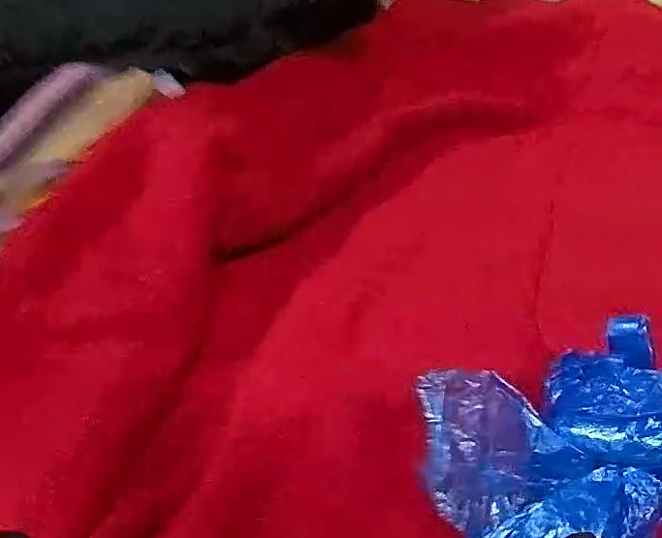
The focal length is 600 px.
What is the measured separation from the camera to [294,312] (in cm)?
31.0

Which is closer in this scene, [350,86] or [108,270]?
[108,270]

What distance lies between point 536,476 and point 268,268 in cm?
21.1

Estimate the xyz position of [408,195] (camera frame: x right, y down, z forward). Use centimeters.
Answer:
(5.2, -5.0, 39.8)

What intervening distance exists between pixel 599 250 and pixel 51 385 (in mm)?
312

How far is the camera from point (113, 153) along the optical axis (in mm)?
301

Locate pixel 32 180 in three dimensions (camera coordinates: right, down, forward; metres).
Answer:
(-0.157, -0.052, 0.288)

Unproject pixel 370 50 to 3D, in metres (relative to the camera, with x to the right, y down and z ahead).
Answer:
(0.041, -0.218, 0.565)

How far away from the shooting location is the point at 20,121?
1.007ft

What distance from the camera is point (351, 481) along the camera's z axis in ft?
0.745

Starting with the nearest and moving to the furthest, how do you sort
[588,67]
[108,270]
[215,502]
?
[215,502] < [108,270] < [588,67]

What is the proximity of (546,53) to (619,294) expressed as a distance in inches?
13.48

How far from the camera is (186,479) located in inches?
9.34

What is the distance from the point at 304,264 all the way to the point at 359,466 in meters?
0.141

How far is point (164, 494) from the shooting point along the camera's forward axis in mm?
233

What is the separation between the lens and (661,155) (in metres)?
0.452

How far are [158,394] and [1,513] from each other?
9.2 cm

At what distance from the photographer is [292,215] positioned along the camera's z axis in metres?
0.368

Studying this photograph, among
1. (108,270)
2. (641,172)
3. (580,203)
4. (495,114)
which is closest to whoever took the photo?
(108,270)

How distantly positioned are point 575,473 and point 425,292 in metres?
0.159

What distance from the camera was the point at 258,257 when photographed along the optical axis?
0.352 metres

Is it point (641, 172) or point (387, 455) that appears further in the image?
point (641, 172)
